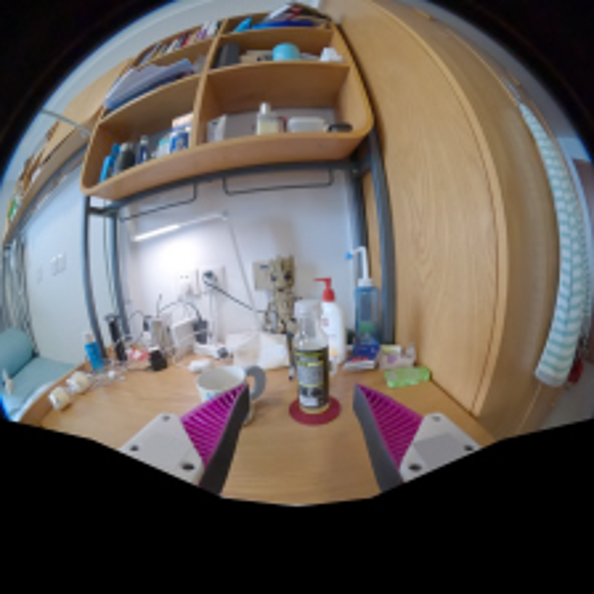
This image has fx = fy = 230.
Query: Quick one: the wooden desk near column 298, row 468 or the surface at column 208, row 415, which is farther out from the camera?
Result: wooden desk near column 298, row 468
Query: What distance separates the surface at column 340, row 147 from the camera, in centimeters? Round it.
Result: 48
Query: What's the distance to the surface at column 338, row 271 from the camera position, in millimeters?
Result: 747
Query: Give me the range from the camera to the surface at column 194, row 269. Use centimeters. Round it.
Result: 70
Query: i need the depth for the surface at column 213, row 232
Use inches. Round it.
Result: 27
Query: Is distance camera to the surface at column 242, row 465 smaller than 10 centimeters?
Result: No
